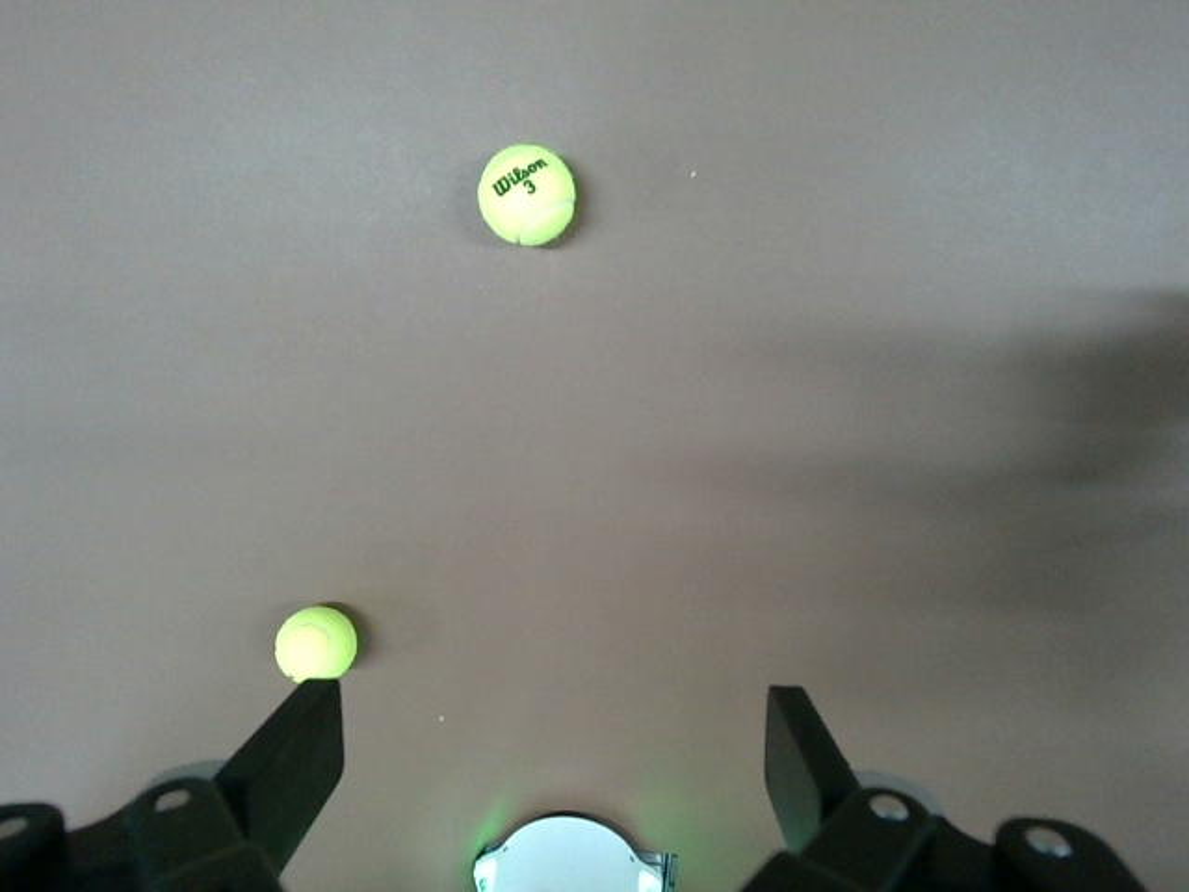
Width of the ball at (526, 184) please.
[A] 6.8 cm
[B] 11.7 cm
[A]
